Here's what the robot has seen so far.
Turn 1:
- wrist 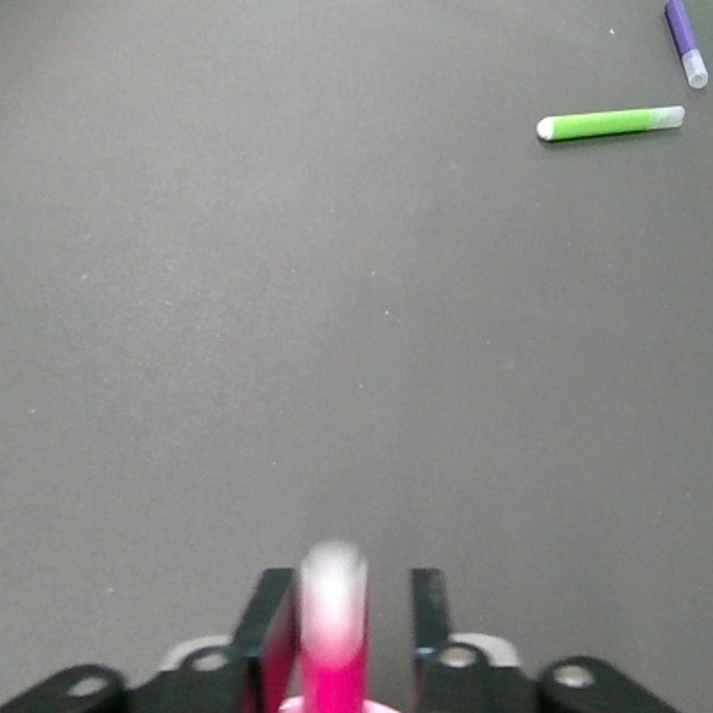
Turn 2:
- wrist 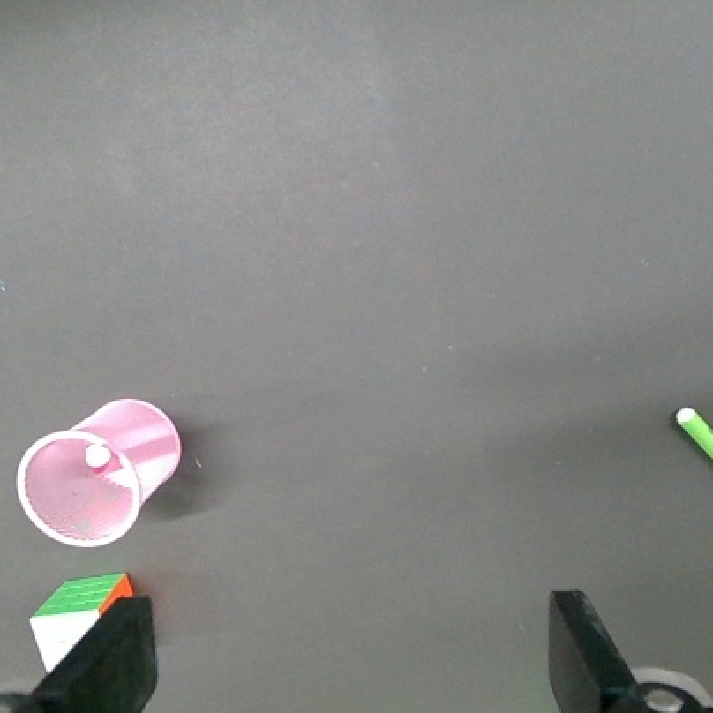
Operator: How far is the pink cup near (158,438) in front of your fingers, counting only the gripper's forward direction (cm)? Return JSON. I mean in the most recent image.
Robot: {"value_cm": 38.9}
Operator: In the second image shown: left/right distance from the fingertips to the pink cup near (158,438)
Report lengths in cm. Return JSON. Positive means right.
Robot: {"right_cm": -18.4}
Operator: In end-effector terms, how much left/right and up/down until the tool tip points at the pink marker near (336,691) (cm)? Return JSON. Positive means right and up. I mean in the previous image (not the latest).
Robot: {"right_cm": -0.3, "up_cm": -0.5}
